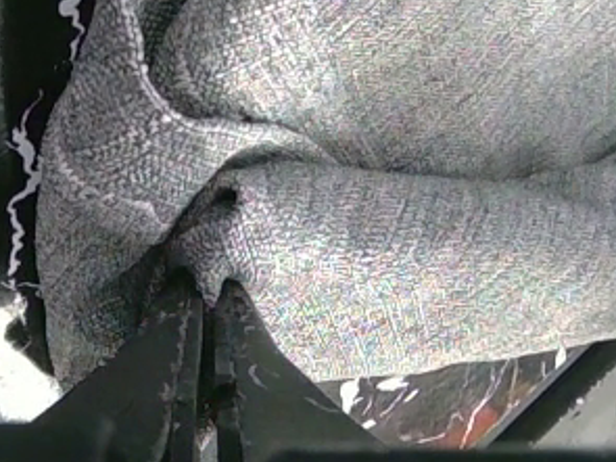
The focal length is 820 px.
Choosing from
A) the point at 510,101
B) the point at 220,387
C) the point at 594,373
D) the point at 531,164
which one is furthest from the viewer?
the point at 594,373

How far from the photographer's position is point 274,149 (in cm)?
14.9

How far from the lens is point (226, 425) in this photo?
82 mm

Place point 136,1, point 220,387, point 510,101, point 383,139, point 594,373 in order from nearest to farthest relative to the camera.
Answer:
point 220,387
point 136,1
point 383,139
point 510,101
point 594,373

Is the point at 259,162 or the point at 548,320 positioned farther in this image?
the point at 548,320

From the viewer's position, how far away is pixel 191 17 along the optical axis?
126mm

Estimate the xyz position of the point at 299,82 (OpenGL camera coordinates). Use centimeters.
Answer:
(-0.2, 2.7, -14.6)

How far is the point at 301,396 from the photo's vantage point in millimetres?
90

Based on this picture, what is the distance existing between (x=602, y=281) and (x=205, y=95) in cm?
12.9

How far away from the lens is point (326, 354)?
171mm

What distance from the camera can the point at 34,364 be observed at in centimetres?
14.1

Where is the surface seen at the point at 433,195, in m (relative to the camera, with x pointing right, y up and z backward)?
(0.026, 0.008, -0.178)

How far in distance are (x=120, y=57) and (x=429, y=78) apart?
3.32 inches

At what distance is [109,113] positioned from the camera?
11.8cm

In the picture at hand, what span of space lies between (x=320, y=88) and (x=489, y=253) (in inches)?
2.29

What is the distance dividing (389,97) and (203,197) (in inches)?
2.18

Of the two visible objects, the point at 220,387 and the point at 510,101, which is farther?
the point at 510,101

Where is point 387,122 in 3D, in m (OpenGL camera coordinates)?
(0.017, 0.024, -0.177)

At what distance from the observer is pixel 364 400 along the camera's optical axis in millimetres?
237

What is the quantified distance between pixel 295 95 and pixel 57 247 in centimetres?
5.1

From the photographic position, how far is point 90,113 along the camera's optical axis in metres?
0.117

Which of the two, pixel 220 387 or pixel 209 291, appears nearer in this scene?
pixel 220 387

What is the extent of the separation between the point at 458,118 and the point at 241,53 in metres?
0.080
